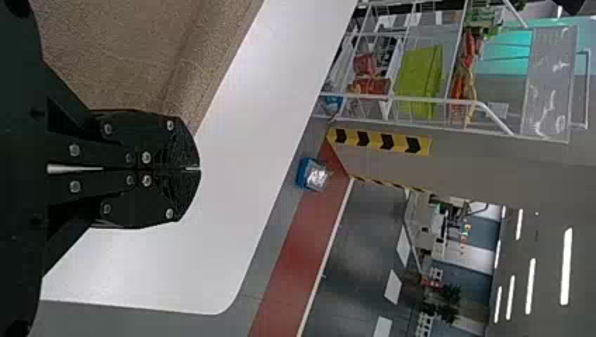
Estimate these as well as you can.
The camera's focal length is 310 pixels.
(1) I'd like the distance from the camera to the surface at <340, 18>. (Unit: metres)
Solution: 0.635m.
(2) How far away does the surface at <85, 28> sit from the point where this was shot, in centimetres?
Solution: Roughly 24.9cm from the viewpoint.
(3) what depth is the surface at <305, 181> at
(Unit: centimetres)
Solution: Looks like 218.8cm.
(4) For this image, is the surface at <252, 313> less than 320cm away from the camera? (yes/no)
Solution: Yes.
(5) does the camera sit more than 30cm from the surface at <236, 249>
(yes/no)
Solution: Yes.
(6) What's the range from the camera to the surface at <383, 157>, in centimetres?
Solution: Maybe 249.6cm.
